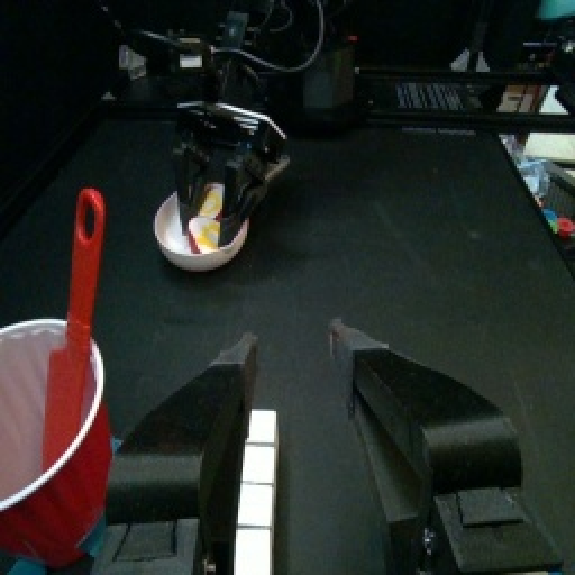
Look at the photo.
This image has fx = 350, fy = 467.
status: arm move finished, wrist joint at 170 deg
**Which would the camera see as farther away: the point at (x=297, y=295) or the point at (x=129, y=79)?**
The point at (x=129, y=79)

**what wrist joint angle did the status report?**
The wrist joint was reported at 170 degrees.

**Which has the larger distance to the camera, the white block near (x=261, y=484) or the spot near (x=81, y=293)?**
The white block

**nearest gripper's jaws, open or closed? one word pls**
Open

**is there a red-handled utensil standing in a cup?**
Yes, a red utensil is standing in the cup on the left.

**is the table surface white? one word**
No

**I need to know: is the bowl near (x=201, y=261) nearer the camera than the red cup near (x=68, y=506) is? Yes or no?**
No

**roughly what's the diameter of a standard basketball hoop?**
A standard basketball hoop is about 46 cm (18 inches) across.

